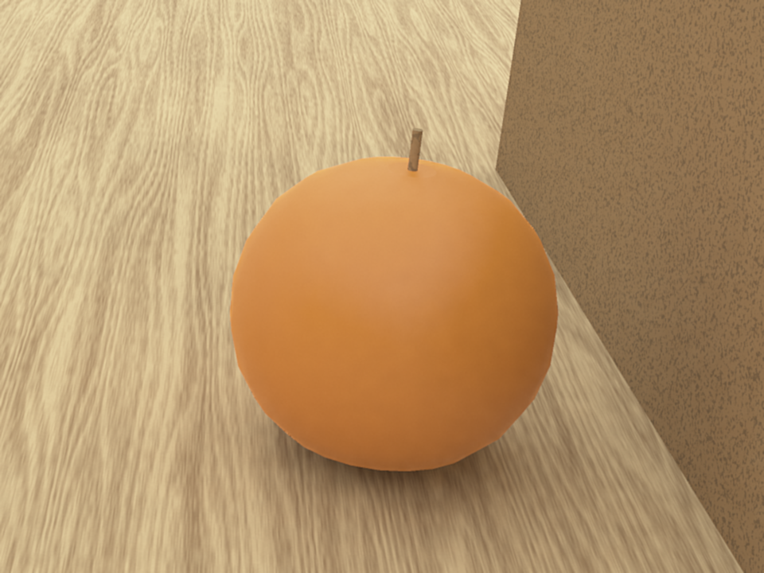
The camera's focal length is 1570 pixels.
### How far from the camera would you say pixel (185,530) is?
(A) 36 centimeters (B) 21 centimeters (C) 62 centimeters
(A)

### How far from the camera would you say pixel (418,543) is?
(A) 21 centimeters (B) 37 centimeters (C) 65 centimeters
(B)

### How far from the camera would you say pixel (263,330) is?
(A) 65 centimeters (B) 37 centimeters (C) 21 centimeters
(B)

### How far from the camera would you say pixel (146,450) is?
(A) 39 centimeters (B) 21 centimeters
(A)

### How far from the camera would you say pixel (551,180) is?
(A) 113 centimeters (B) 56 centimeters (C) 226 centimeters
(B)

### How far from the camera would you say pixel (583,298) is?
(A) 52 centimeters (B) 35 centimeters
(A)

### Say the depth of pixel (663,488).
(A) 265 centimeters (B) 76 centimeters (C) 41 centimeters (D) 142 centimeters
(C)

